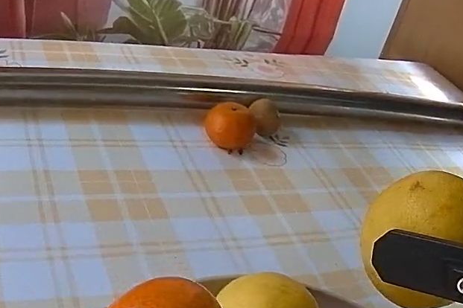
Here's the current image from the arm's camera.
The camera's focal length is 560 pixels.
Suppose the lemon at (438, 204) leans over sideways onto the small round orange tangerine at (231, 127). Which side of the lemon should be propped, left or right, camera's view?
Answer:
left
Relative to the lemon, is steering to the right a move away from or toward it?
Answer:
toward
